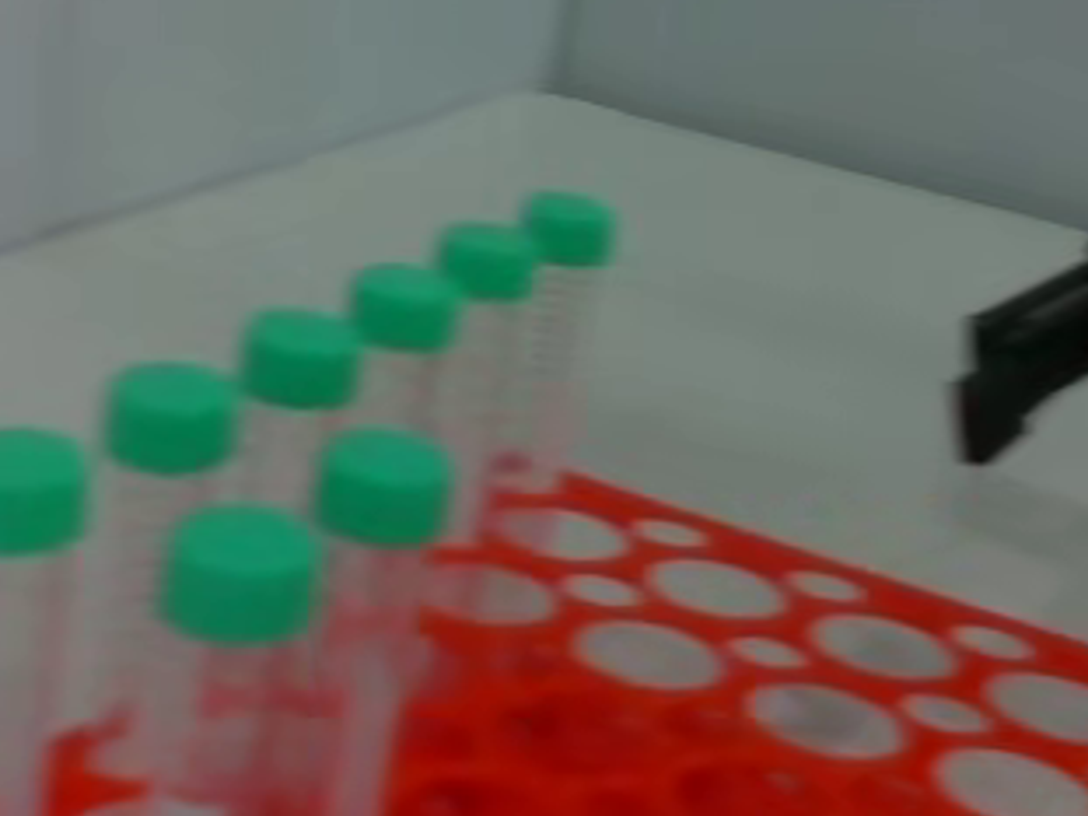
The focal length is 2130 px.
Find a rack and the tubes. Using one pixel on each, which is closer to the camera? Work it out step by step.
Rack: pixel (1058, 758), depth ≈ 40.0 cm
Tubes: pixel (246, 583), depth ≈ 28.3 cm
Compare the depths: 28.3 < 40.0
Answer: tubes
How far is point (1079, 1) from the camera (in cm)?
92.3
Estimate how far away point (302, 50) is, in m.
0.83
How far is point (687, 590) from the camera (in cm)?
46.1
